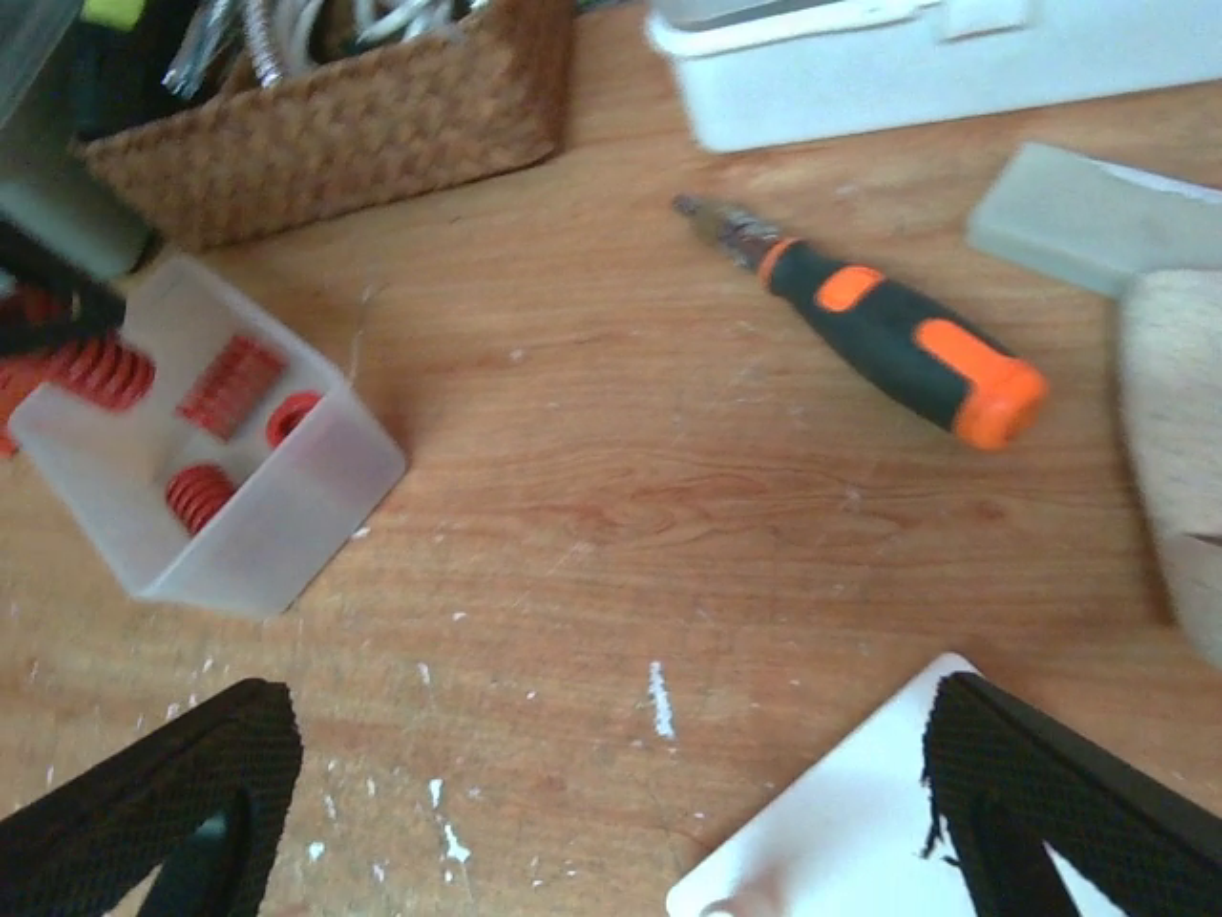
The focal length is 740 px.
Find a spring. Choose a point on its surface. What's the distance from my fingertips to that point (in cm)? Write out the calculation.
Where the fingertips would meet: at (611, 710), depth: about 9.6 cm
Spring: at (201, 488), depth: about 33.4 cm
Forward = object depth - fingertip depth = 33.4 - 9.6 = 23.8 cm
Right of the fingertips: about -18.4 cm
Down from the fingertips: about -1.8 cm
Total distance = sqrt(forward^2 + right^2 + down^2) = sqrt(23.8^2 + (-18.4)^2 + (-1.8)^2) = 30.1 cm
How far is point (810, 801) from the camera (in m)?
0.225
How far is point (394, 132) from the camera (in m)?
0.379
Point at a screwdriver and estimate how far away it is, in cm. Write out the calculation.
Location: (902, 339)
Edge pixels: (830, 345), (879, 272)
Size in the image = sqrt((879 - 830)^2 + (345 - 272)^2) = 88 px
Actual size: about 3.2 cm
Depth = focal length * actual size / size in the image = 740 * 3.2 / 88 = 26.9 cm
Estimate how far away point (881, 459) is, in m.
0.283
